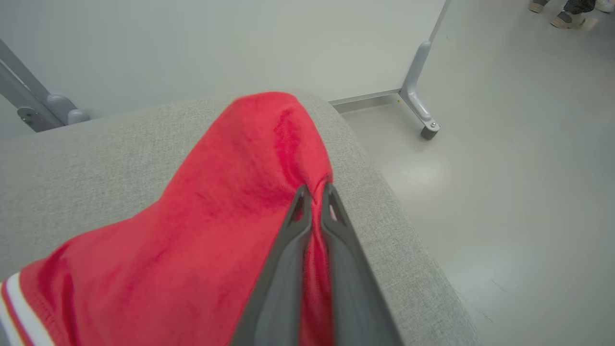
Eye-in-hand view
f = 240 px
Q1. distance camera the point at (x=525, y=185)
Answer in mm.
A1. 800 mm

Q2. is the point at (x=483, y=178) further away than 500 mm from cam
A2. yes

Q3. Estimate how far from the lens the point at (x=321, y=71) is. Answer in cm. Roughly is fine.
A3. 69 cm

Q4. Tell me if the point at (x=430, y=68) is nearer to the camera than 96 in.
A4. yes

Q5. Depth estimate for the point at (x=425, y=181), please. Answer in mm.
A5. 780 mm

